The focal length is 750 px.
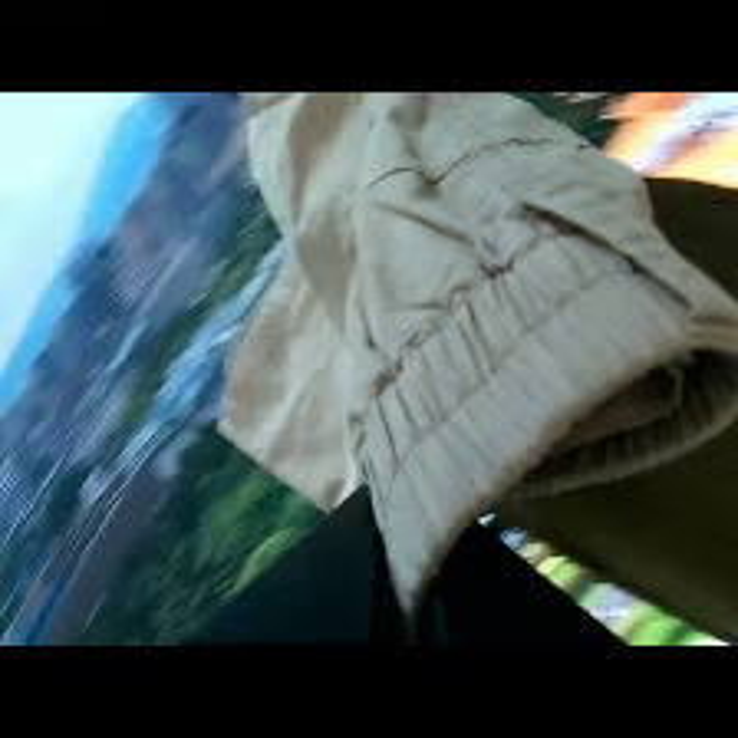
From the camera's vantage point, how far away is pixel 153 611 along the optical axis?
1.618 feet

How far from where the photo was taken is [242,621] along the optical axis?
10.4 cm

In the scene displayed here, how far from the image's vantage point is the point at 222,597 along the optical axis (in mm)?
474

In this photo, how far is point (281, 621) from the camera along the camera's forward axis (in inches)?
4.04

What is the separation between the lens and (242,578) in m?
0.471

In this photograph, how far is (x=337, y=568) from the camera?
0.118m

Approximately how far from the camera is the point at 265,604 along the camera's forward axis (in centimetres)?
10.8

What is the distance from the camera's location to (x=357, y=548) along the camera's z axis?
0.126 metres
